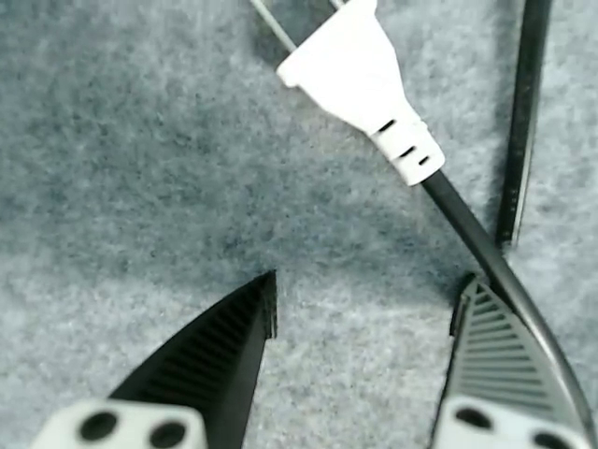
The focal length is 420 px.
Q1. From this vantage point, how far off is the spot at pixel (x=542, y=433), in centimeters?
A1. 6.9 centimeters or so.

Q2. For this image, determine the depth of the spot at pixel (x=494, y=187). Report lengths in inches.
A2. Roughly 4.2 inches from the viewpoint.

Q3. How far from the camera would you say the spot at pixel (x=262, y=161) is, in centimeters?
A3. That's 10.5 centimeters.

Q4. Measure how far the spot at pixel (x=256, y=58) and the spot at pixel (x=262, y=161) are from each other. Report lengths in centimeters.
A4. Close to 2.4 centimeters.

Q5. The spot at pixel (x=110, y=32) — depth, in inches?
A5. About 3.7 inches from the camera.

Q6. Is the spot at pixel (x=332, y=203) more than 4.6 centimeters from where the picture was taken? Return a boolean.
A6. True

